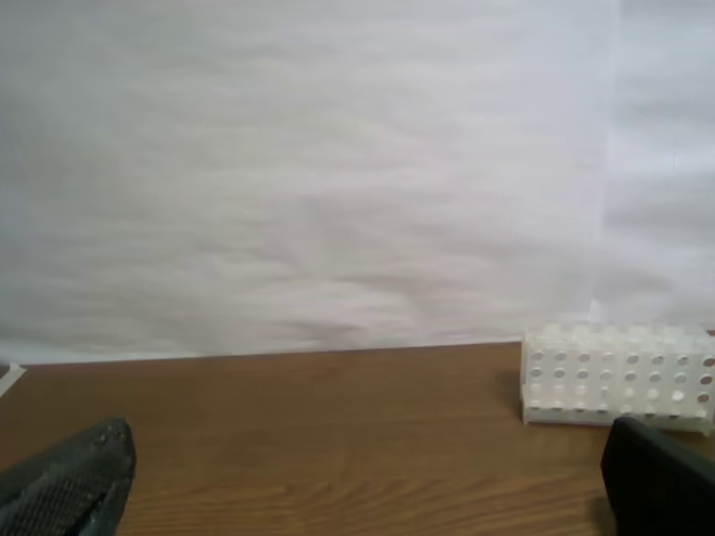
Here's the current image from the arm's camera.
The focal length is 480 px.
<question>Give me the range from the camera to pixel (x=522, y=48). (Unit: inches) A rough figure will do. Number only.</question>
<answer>22</answer>
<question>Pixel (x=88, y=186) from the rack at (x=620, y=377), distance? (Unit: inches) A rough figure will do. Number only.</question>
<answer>27</answer>
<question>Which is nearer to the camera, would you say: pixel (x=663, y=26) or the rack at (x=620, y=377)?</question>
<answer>rack at (x=620, y=377)</answer>
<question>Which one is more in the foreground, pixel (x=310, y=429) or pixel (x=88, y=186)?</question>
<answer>pixel (x=310, y=429)</answer>
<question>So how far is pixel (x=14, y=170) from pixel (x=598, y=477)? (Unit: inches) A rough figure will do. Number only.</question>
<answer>30</answer>
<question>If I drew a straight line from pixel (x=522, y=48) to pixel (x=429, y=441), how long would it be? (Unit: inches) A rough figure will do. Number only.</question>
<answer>18</answer>
